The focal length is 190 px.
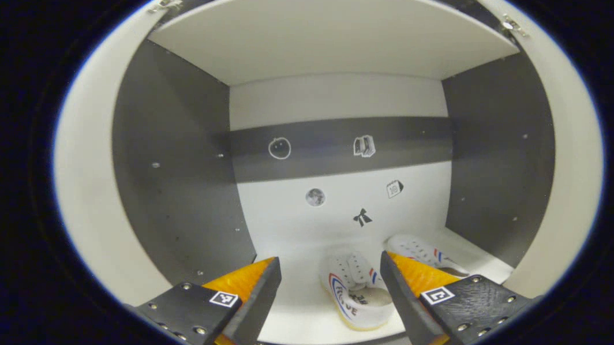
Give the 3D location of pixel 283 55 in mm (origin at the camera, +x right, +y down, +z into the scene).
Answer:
(-47, -226, 256)

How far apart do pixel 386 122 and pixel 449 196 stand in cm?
28.8

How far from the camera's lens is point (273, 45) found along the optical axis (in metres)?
0.217

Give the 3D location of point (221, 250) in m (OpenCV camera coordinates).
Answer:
(-0.147, 0.150, 0.262)

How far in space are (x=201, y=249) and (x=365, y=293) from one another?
0.250 metres

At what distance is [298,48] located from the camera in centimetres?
23.3

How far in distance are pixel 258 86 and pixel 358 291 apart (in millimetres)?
473

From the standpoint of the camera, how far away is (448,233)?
36.5 centimetres

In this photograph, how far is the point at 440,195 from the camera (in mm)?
382

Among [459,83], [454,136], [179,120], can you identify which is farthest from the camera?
[454,136]

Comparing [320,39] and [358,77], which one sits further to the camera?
[358,77]

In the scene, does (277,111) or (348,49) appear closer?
(348,49)

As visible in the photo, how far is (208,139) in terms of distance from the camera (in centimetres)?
27.7

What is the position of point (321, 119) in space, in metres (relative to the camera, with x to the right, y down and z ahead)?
(0.028, -0.123, 0.359)

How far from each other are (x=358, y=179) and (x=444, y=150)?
0.790 feet

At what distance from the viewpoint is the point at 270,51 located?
237 millimetres

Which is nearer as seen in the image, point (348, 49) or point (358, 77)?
point (348, 49)

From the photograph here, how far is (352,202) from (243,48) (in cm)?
39.9

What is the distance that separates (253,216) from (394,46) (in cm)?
48.2

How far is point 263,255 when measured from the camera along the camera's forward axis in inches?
16.47

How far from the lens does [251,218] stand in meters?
0.404

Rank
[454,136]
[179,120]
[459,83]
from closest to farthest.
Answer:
[179,120], [459,83], [454,136]

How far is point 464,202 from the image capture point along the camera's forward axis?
12.67 inches
